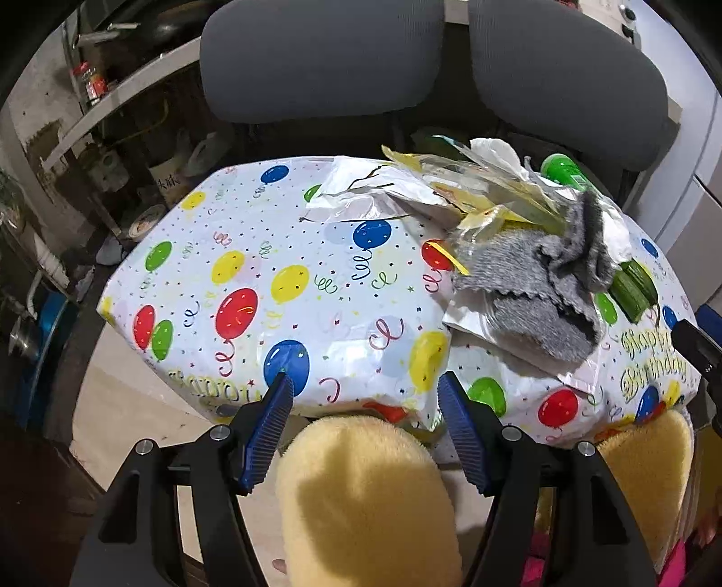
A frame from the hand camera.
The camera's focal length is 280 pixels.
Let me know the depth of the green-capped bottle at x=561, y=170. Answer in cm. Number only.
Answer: 28.9
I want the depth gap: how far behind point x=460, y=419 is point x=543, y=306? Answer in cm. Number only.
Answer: 7.7
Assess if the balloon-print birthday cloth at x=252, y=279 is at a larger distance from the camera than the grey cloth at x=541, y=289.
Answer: Yes
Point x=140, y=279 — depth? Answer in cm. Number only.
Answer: 26.0
